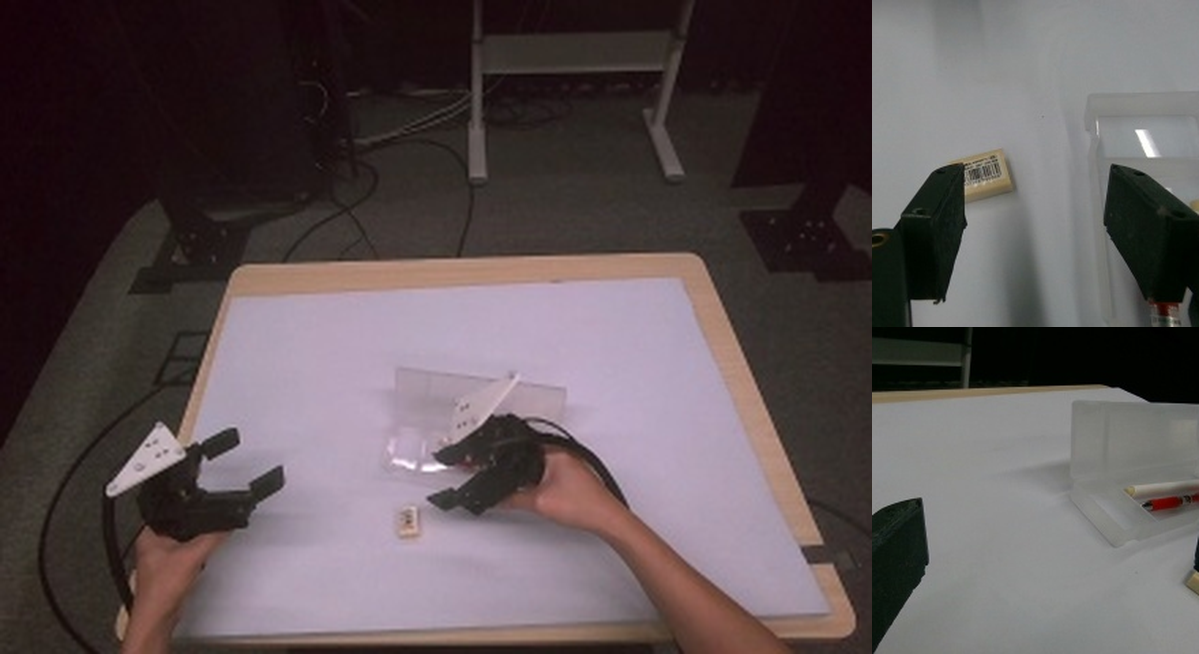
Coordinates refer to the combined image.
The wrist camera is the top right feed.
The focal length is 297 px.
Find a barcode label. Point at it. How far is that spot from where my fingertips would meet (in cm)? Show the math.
Where the fingertips would meet: at (1029, 180), depth ≈ 11.2 cm
Barcode label: at (986, 175), depth ≈ 16.2 cm
Forward = object depth − fingertip depth = 16.2 − 11.2 = 5.0 cm
Right of the fingertips ≈ -1.9 cm
Down from the fingertips ≈ 0.0 cm
Straight-line distance = √(forward² + right² + down²) = √(5.0² + (-1.9)² + 0.0²) = 5.3 cm
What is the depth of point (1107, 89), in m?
0.197
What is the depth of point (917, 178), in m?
0.178
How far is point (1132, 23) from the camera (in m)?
0.223
